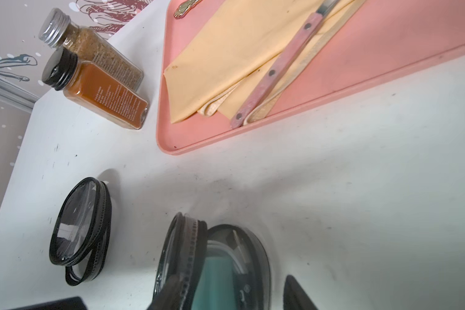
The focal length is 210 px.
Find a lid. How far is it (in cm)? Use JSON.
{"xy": [61, 64], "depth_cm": 21.1}
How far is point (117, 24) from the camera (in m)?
0.470
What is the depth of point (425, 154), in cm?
12.8
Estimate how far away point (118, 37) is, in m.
0.433
